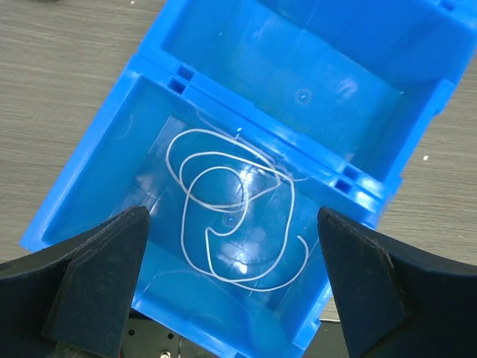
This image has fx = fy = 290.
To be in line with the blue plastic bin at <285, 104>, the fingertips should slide 5.4 centimetres to the right.
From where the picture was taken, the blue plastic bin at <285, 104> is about 31.1 centimetres away.
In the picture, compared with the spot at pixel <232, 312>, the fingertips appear higher.
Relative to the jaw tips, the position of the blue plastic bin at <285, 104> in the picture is higher.
